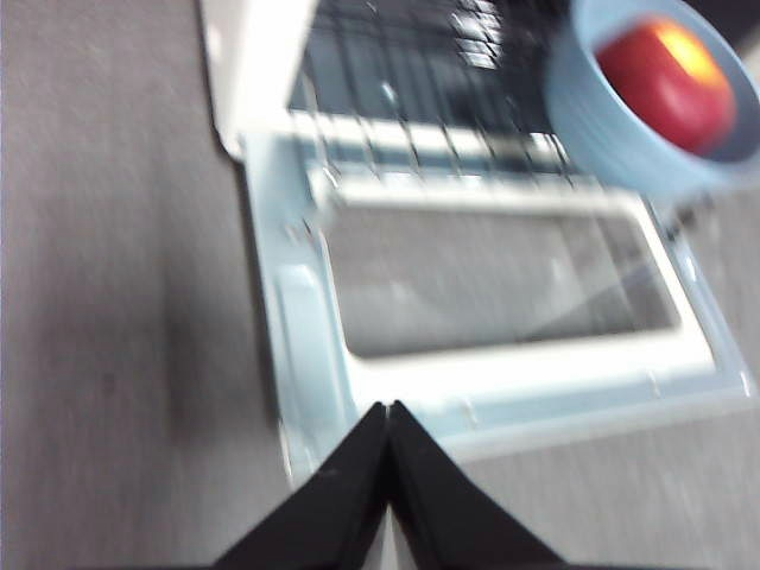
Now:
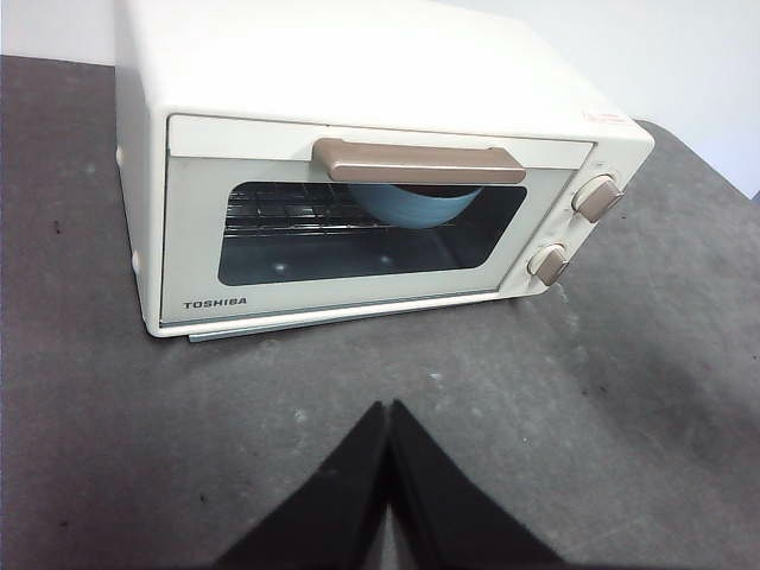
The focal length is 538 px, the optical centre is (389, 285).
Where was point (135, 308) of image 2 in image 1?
[204, 111]
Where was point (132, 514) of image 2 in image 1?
[193, 376]
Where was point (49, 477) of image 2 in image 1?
[91, 315]
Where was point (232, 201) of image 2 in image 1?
out of view
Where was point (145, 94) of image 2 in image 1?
out of view
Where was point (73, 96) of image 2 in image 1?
out of view
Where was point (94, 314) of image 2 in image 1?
[151, 111]
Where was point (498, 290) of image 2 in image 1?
hidden
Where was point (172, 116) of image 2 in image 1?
out of view
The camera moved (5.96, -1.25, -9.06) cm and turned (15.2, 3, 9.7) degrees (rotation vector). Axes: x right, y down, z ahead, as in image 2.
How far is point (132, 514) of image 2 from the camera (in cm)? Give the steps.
In image 1: (193, 376)
Lens distortion: small
With the camera's turn undone = (193, 376) rotated by (-15.2, -3, -9.7) degrees = (173, 577)
Parallax in y = 577 - 514 = 63 px
Pixels from centre = 577 - 285 = 292 px
Depth = (focal length * move down - pixels from centre * move ahead) / parallax = (538 * (-1.25) - 292 * (-9.06)) / 63 = (-672.5 - (-2645.52)) / 63 = 1973.02 / 63 = 31.3 cm
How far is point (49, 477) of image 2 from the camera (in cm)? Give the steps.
In image 1: (91, 315)
Lens distortion: small
With the camera's turn undone = (91, 315) rotated by (-15.2, -3, -9.7) degrees = (55, 526)
Parallax in y = 526 - 477 = 49 px
Pixels from centre = 526 - 285 = 241 px
Depth = (focal length * move down - pixels from centre * move ahead) / parallax = (538 * (-1.25) - 241 * (-9.06)) / 49 = (-672.5 - (-2183.46)) / 49 = 1510.96 / 49 = 30.8 cm
